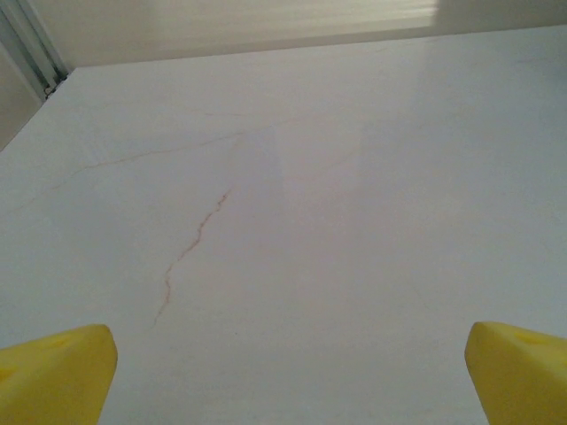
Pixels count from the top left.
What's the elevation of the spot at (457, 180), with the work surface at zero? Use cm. approximately 0.0cm
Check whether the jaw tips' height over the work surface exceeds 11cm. no
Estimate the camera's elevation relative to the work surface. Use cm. approximately 16.0cm
